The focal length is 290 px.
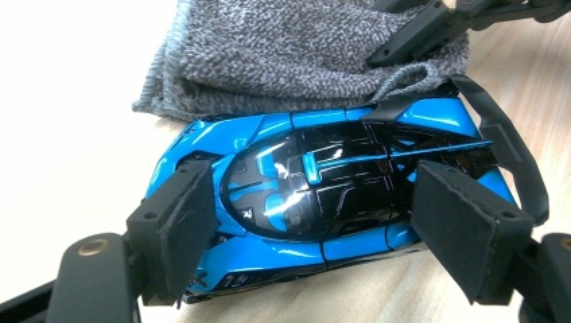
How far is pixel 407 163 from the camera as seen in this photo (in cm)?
10.7

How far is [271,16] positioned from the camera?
0.124m

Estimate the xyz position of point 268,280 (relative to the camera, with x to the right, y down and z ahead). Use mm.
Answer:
(-6, 39, 96)

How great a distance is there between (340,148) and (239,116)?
4.4 cm

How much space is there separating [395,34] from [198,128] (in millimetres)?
99

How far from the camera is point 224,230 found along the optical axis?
0.333ft

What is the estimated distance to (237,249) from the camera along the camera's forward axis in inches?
3.86

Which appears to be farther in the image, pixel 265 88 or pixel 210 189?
pixel 265 88

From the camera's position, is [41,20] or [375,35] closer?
[375,35]

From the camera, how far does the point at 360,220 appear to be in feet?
0.332

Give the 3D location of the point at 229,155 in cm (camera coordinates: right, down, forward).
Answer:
(-2.2, -0.2, 11.3)

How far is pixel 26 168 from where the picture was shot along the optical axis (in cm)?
12.6

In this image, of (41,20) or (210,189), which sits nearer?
(210,189)

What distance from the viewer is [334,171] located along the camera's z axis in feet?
0.334

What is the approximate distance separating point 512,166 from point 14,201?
202 mm

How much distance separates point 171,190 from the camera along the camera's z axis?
7.2 cm

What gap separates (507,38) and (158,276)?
0.248m

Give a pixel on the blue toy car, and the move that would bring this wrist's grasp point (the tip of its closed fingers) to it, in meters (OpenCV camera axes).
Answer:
(323, 195), offset (0.003, 0.004, -0.014)
